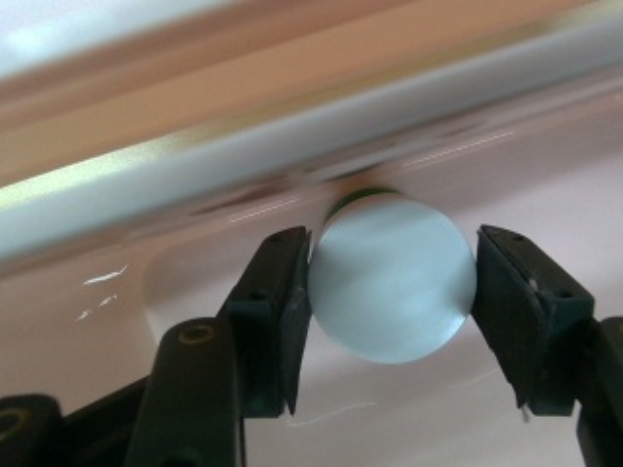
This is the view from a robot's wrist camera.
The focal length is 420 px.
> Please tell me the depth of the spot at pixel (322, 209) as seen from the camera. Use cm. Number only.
14.9
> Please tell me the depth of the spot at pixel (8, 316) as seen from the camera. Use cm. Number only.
16.5
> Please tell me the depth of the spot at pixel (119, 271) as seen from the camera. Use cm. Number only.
15.9
